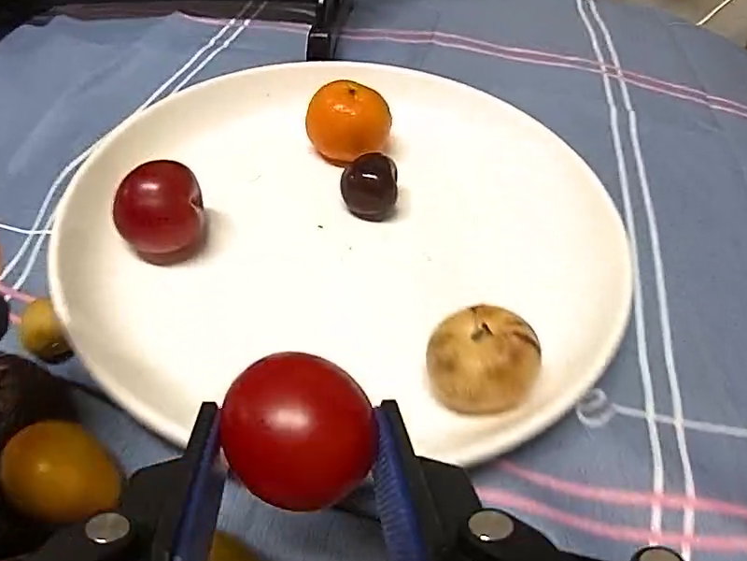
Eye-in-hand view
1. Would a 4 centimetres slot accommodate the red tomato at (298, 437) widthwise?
Yes
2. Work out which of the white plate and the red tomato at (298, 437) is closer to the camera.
The red tomato
